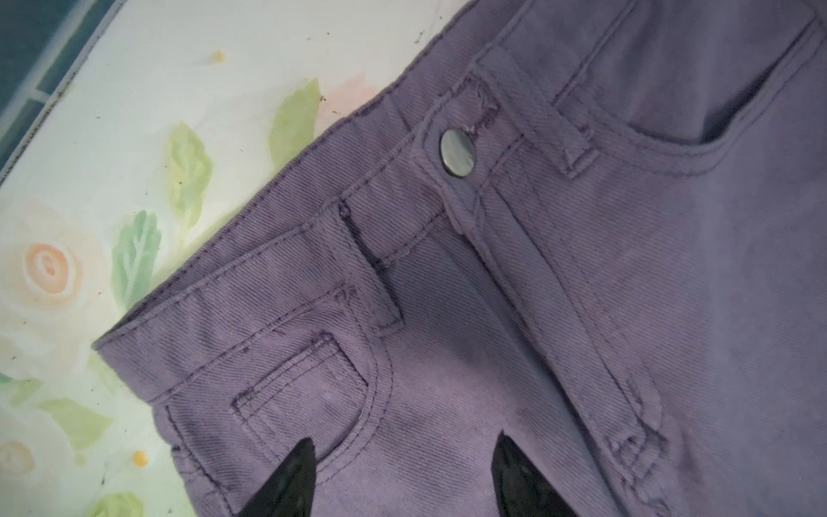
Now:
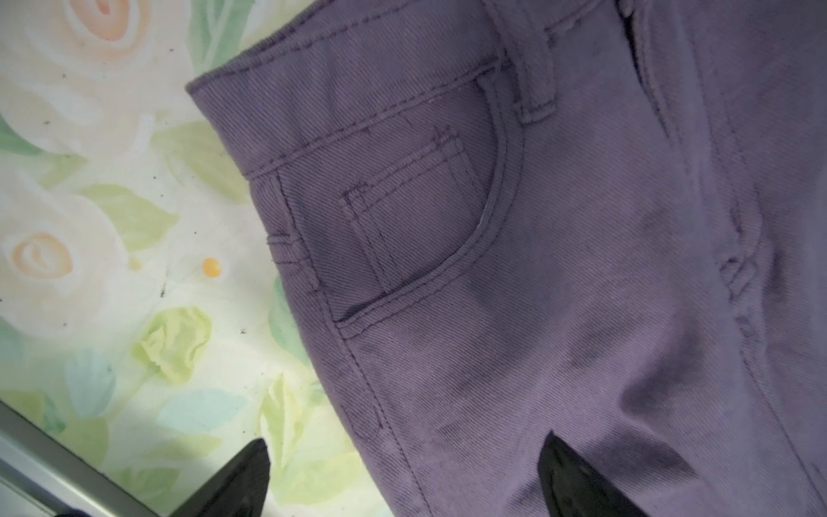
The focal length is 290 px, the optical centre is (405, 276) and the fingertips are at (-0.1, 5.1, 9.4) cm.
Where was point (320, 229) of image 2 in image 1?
[213, 437]
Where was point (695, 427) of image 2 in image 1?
out of view
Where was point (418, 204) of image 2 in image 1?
[304, 400]
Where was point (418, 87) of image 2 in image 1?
[288, 307]
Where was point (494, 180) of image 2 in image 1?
[370, 375]
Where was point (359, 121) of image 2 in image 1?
[238, 344]
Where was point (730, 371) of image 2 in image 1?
out of view
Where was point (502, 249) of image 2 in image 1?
[388, 435]
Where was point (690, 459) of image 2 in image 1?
out of view
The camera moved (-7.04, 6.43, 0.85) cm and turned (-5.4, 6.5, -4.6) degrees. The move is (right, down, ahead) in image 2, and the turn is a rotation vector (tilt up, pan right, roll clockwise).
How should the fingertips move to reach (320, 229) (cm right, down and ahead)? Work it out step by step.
Match in image 1: (213, 437)
Lens distortion: small, but non-square pixels can throw off triangulation
Depth ≈ 11.3 cm
Right of the camera = (x - centre x) * depth / focal length = (320 - 405) * 11.3 / 290 = -3.3 cm
Down from the camera = (y - centre y) * depth / focal length = (229 - 276) * 11.3 / 290 = -1.8 cm
From the fingertips = (right, down, depth) - fingertips = (-3.3, -1.8, 11.3) - (-0.1, 5.1, 9.4) = (-3.2, -6.9, 1.9) cm
If I closed now, would that point be between the fingertips? no
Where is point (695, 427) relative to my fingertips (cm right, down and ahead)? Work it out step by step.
Match in image 1: out of view, so can't triangulate
Depth ≈ 12.9 cm
Right of the camera ≈ 13.0 cm
Down from the camera ≈ 6.3 cm
From the fingertips = (right, down, depth) - fingertips = (13.0, 6.3, 12.9) - (-0.1, 5.1, 9.4) = (13.1, 1.2, 3.5) cm
If I closed now, would that point be between the fingertips? no
